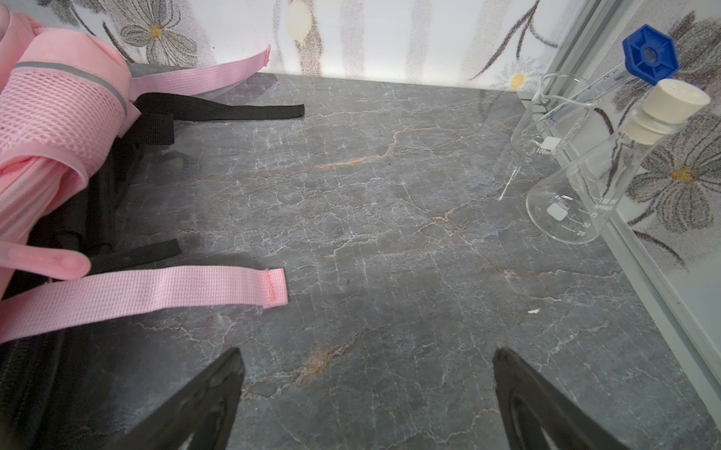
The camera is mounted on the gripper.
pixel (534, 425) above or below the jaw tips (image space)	below
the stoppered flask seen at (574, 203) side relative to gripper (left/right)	right
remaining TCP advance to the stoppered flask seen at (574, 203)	17cm
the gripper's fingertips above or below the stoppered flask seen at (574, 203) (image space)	below
